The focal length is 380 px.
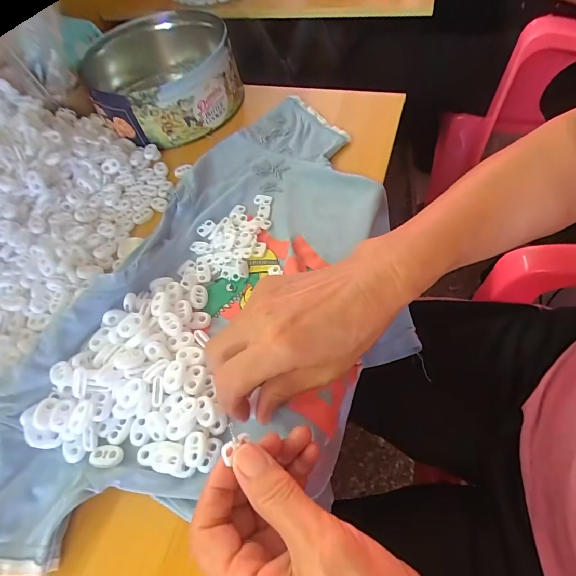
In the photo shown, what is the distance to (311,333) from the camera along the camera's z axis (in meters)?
0.224

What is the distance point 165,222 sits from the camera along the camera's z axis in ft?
1.215

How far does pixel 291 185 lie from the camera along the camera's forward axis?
0.400m

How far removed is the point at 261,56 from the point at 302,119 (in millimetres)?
508

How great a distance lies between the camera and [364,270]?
0.793 feet

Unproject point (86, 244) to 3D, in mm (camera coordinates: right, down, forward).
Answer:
(-200, -43, 374)

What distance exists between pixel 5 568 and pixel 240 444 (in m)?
0.184

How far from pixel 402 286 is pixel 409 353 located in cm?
20.2

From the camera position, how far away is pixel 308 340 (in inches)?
8.82

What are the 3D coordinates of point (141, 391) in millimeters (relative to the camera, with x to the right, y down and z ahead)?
(-109, 77, 280)

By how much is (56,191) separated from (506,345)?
503mm

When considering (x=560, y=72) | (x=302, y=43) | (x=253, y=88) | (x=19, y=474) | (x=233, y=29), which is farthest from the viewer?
(x=302, y=43)

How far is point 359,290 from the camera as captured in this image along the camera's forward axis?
0.764 feet

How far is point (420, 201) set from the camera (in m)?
1.003

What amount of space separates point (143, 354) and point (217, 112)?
1.036 feet

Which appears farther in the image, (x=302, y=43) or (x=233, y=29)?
(x=302, y=43)

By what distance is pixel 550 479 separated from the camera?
0.293 m

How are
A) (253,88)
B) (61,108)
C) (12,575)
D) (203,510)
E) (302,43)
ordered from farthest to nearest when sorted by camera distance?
(302,43), (253,88), (61,108), (12,575), (203,510)

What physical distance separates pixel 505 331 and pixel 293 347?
286 millimetres

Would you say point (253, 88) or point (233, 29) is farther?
point (233, 29)

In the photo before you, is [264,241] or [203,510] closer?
[203,510]

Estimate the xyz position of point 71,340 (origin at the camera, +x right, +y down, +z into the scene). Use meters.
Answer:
(-0.173, 0.042, 0.301)

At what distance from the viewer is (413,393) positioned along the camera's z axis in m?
0.409
